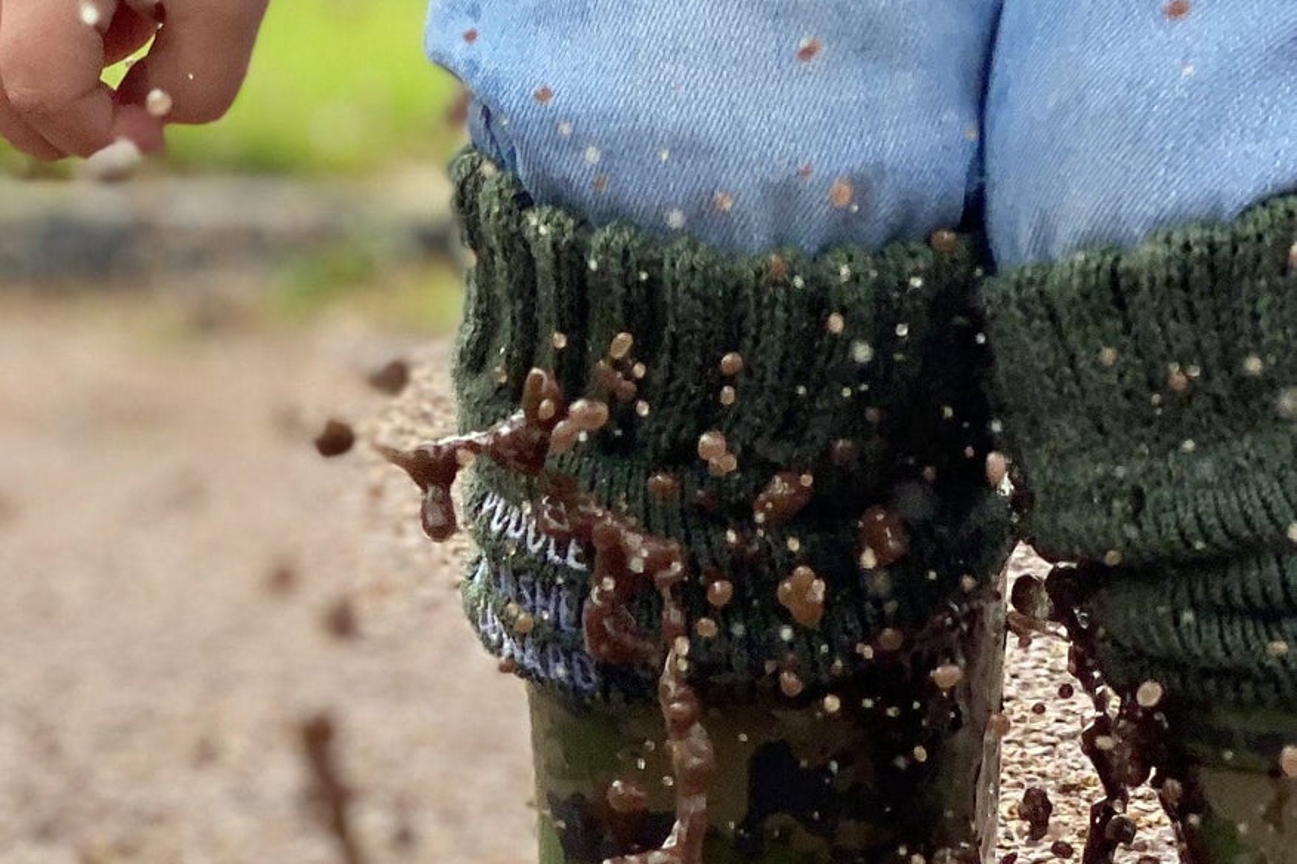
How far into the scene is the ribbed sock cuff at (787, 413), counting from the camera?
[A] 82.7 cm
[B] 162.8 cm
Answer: [A]
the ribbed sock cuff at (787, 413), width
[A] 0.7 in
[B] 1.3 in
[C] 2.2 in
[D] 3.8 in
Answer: [D]
